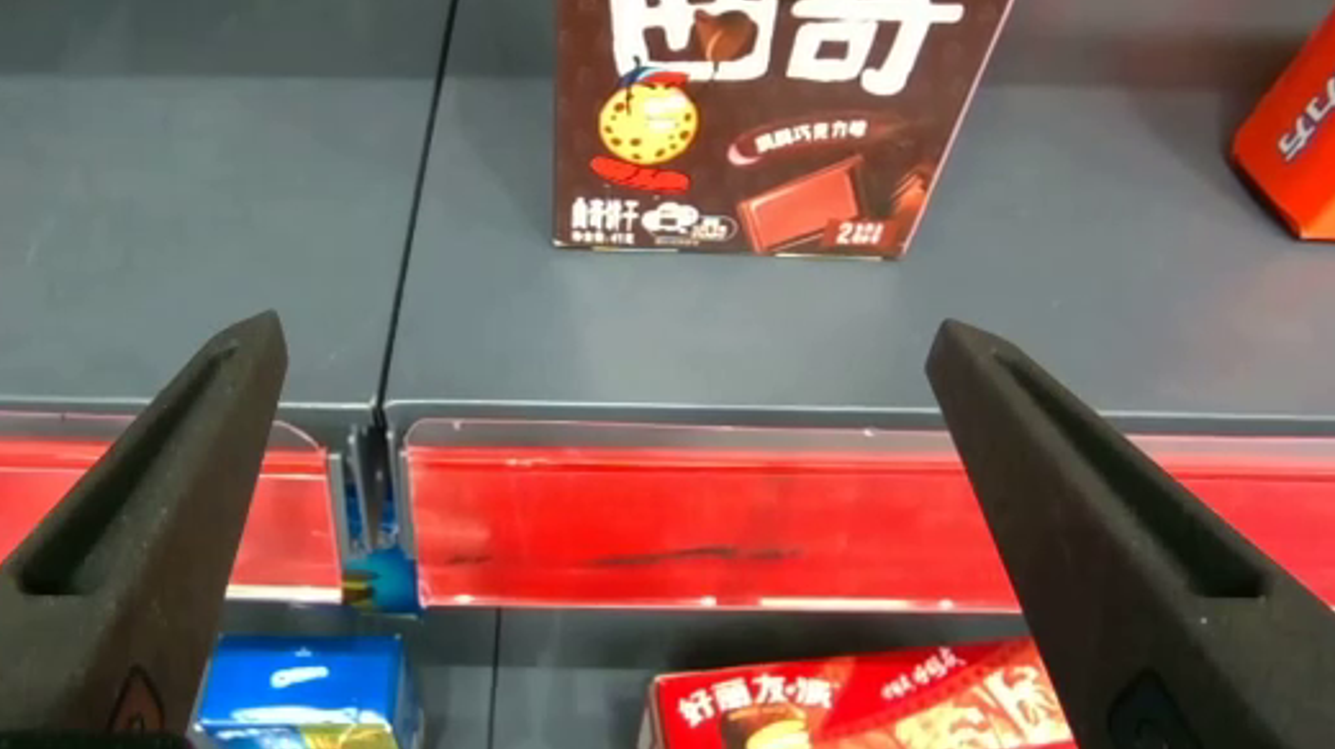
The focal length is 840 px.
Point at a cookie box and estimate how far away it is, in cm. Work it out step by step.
Position in the image: (776, 75)
Edge pixels: (553, 83), (976, 83)
Size in the image = 976 - 553 = 423 px
True size ≈ 10.8 cm
Distance = focal length · true size / size in the image = 840 · 10.8 / 423 = 21.4 cm
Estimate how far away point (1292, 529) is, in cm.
22.3
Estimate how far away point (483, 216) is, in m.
0.252
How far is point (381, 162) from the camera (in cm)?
26.4
